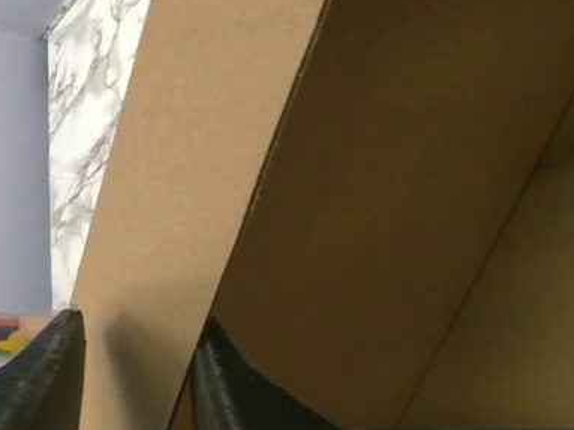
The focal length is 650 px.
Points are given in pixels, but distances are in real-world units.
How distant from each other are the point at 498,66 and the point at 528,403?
5.08 inches

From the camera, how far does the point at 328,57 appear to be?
194mm

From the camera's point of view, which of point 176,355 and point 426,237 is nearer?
point 176,355

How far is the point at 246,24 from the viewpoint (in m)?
0.122

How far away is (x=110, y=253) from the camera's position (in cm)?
14.7

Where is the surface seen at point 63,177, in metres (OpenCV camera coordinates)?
(-0.226, -0.039, 0.634)

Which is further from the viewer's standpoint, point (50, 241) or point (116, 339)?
point (50, 241)

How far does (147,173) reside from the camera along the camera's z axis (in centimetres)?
14.0

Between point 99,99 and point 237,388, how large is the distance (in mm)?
542

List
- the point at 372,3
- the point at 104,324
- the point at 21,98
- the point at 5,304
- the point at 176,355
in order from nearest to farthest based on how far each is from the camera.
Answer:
the point at 176,355 → the point at 104,324 → the point at 372,3 → the point at 5,304 → the point at 21,98

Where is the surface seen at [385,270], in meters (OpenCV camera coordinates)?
(0.035, 0.020, 0.246)

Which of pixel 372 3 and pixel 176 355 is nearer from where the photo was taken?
pixel 176 355

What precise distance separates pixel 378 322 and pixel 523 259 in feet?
0.211

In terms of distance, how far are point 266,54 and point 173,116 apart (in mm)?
29

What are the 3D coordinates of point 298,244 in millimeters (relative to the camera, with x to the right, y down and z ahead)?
(3, 10, 214)

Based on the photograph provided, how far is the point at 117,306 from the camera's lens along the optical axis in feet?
0.469

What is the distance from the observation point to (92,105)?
60.2cm

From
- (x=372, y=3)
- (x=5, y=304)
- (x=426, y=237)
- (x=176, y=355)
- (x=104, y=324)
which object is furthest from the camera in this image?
(x=5, y=304)

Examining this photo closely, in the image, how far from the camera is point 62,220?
62.8 cm

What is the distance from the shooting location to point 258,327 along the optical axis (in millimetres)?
215

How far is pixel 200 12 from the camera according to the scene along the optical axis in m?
0.133

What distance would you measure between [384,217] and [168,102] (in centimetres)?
11.6

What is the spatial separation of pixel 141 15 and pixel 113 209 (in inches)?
17.46
